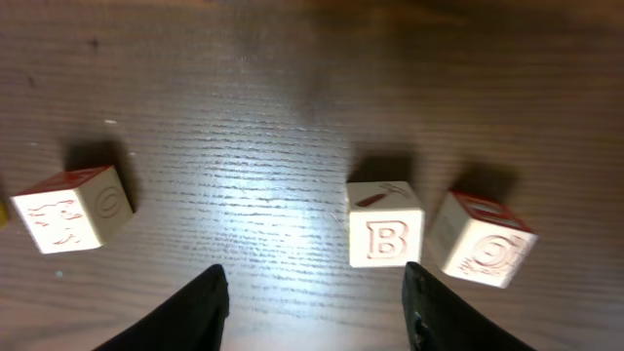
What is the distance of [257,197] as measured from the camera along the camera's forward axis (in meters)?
0.16

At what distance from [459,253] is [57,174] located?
0.20 m

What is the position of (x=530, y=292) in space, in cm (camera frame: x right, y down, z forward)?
(12.9, 6.9, 18.2)

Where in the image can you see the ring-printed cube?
(484,242)

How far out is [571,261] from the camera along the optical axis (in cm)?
17.3

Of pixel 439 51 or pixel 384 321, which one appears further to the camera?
pixel 384 321

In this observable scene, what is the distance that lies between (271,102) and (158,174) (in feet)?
0.23

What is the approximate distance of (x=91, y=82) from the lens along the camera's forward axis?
144 mm

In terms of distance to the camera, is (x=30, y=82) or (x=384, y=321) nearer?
(x=30, y=82)

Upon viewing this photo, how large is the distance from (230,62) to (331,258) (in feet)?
0.37

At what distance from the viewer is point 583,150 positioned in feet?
0.49

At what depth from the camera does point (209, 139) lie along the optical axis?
0.500ft

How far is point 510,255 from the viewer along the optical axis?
137mm

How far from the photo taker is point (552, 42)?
0.433ft

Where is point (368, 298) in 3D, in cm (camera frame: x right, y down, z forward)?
(3.5, 7.4, 18.7)

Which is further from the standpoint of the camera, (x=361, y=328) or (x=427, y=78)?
(x=361, y=328)

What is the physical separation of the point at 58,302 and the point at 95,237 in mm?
97

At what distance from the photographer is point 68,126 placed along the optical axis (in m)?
0.15
